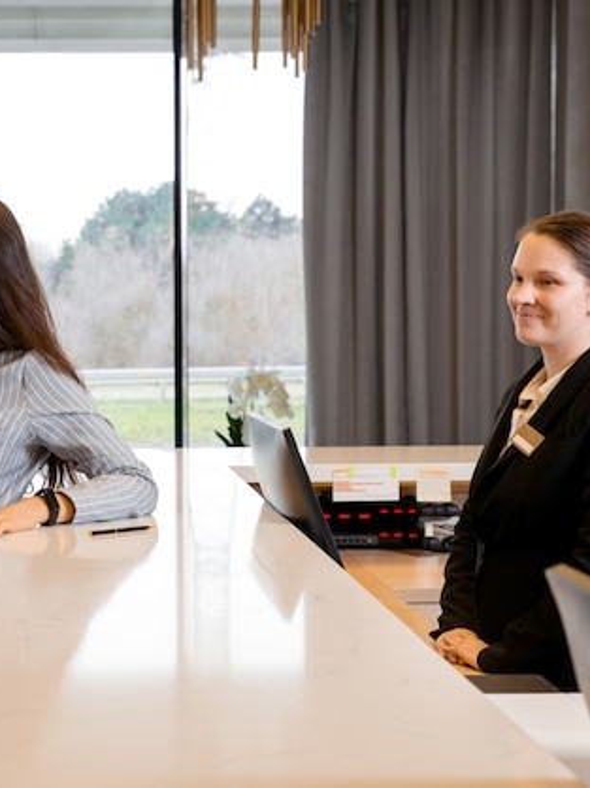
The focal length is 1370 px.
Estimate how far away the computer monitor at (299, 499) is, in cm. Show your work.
Edge pixels: (248, 414), (341, 565)
Actual size ≈ 30.6 cm
Apparent size = √((341 − 248)² + (565 − 414)²) = 177 px
Depth = focal length × actual size ÷ apparent size = 1370 × 30.6 ÷ 177 = 236.8 cm
